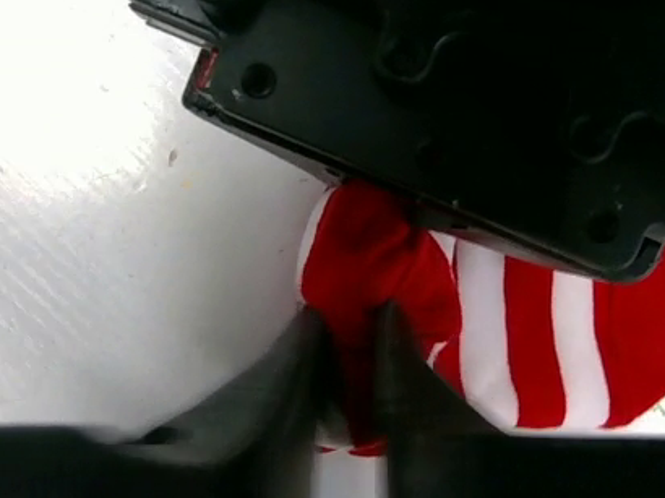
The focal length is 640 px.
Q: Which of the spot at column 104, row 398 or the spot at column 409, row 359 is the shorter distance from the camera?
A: the spot at column 409, row 359
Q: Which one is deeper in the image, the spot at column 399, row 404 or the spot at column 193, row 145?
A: the spot at column 193, row 145
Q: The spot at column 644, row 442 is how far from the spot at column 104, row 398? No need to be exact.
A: approximately 14 centimeters
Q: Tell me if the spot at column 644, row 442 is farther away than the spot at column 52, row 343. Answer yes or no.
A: no
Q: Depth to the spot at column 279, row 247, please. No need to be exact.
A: approximately 16 centimeters
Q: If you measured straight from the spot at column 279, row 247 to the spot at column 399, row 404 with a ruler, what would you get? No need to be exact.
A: approximately 8 centimeters
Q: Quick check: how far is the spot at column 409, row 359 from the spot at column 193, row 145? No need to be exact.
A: approximately 8 centimeters
